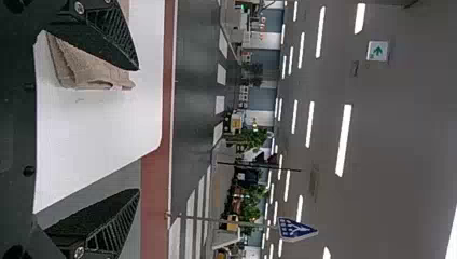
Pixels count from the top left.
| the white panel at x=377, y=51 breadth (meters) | 0.225 |
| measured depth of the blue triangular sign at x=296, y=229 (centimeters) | 297.3 |
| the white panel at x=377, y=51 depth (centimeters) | 283.1 |
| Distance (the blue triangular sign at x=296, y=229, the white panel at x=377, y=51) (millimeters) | 2426 |
